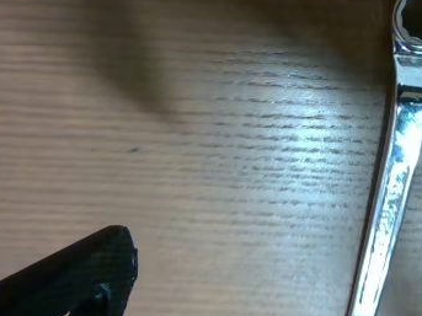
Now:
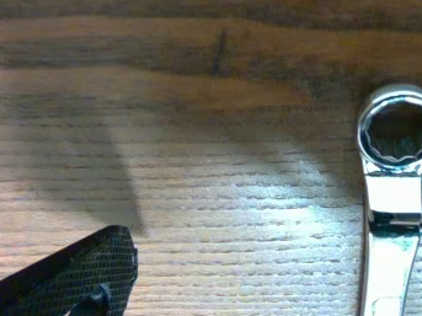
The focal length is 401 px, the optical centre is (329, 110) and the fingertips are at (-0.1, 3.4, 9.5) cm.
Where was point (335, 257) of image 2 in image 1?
[358, 138]
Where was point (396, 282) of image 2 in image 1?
[413, 149]
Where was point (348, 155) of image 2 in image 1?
[379, 43]
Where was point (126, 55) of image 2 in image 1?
out of view
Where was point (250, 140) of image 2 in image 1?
[300, 24]
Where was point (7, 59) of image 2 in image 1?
out of view
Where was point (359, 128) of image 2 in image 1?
[394, 13]
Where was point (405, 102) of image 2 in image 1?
out of view
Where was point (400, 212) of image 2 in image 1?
[421, 86]
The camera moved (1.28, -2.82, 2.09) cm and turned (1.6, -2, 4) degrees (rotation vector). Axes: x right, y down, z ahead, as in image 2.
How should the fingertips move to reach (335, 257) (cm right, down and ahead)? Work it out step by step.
In image 1: (358, 138)
Lens distortion: small
With the camera's turn undone = (358, 138) rotated by (-1.6, 2, -4) degrees = (374, 147)
Disparity in y = 147 - 257 = -110 px
Pixels from centre = 147 - 110 = 37 px
Depth = (focal length * move down - pixels from centre * move ahead) / disparity = (401 * (-2.82) - 37 * 2.09) / (-110) = (-1130.82 - 77.33) / (-110) = -1208.15 / (-110) = 11.0 cm
Right of the camera = (x - centre x) * depth / focal length = (335 - 329) * 11.0 / 401 = 0.2 cm
Down from the camera = (y - centre y) * depth / focal length = (257 - 110) * 11.0 / 401 = 4.0 cm
Offset = (right, down, depth) - fingertips = (0.2, 4.0, 11.0) - (-0.1, 3.4, 9.5) = (0.3, 0.6, 1.5) cm
Is that point where the fingertips would close? maybe
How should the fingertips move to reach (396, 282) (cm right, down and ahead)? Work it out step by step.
In image 1: (413, 149)
Lens distortion: small
With the camera's turn undone = (413, 149) rotated by (-1.6, 2, -4) degrees = (431, 154)
Disparity in y = 154 - 282 = -128 px
Pixels from centre = 154 - 110 = 44 px
Depth = (focal length * move down - pixels from centre * move ahead) / disparity = (401 * (-2.82) - 44 * 2.09) / (-128) = (-1130.82 - 91.96) / (-128) = -1222.78 / (-128) = 9.6 cm
Right of the camera = (x - centre x) * depth / focal length = (396 - 329) * 9.6 / 401 = 1.6 cm
Down from the camera = (y - centre y) * depth / focal length = (282 - 110) * 9.6 / 401 = 4.1 cm
Offset = (right, down, depth) - fingertips = (1.6, 4.1, 9.6) - (-0.1, 3.4, 9.5) = (1.7, 0.7, 0.1) cm
Is that point where the fingertips would close? yes
